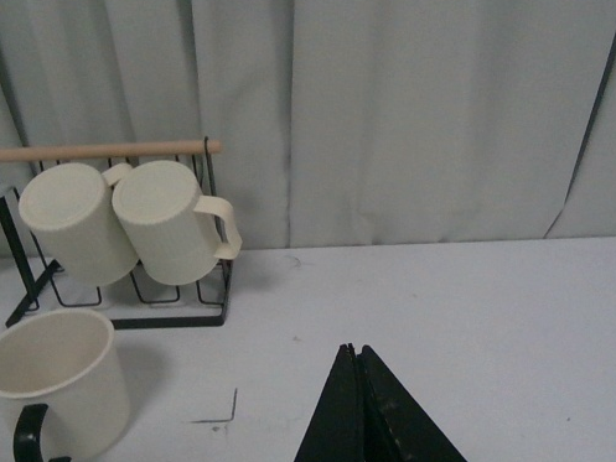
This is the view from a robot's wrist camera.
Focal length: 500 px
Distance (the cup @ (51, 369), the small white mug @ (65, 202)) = 142 millimetres
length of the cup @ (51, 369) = 117 millimetres
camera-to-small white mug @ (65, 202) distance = 416 millimetres
